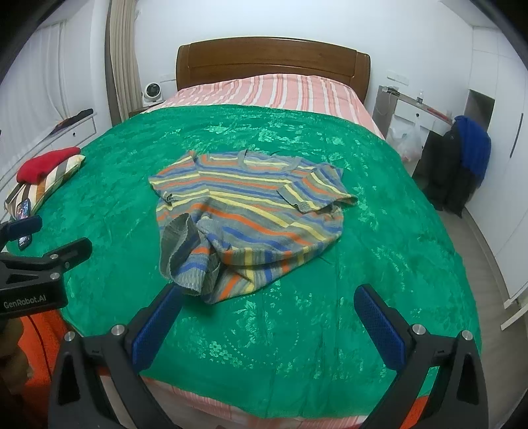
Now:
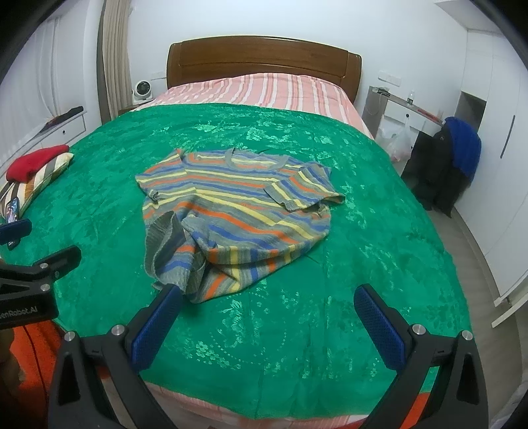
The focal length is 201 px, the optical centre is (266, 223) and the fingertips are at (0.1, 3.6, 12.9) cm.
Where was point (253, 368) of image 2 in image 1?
[265, 368]
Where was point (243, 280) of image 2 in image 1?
[257, 281]
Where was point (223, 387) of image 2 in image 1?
[235, 386]
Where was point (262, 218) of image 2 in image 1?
[276, 220]
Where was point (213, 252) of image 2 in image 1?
[228, 253]
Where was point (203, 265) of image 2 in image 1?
[217, 266]
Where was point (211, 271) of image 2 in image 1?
[225, 272]
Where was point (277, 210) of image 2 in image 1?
[290, 212]
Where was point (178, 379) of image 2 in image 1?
[189, 378]
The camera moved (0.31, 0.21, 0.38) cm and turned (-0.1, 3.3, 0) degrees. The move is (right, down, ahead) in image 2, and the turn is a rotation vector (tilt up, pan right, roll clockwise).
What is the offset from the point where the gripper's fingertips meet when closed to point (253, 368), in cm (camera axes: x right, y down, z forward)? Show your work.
Same point in image 1: (265, 368)
Lens distortion: too large to triangulate
Estimated depth: about 18.5 cm
Right of the camera: about -1.5 cm
Down from the camera: about 16.6 cm
From the fingertips = (right, down, depth) - fingertips = (-1.5, 16.6, 18.5) - (0.1, 3.6, 12.9) = (-1.6, 13.0, 5.6) cm
Is that point where the fingertips would close? no
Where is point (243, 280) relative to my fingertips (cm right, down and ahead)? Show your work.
Same point in image 1: (257, 281)
Lens distortion: small
Corrected for the turn = (257, 281) rotated by (0.1, -3.3, 0) degrees = (245, 281)
Shift in x = 245 - 243 = 2 px, too small to triangulate
Estimated depth: about 25.9 cm
Right of the camera: about -3.0 cm
Down from the camera: about 7.5 cm
From the fingertips = (right, down, depth) - fingertips = (-3.0, 7.5, 25.9) - (0.1, 3.6, 12.9) = (-3.1, 3.9, 13.0) cm
Is that point where the fingertips would close? no
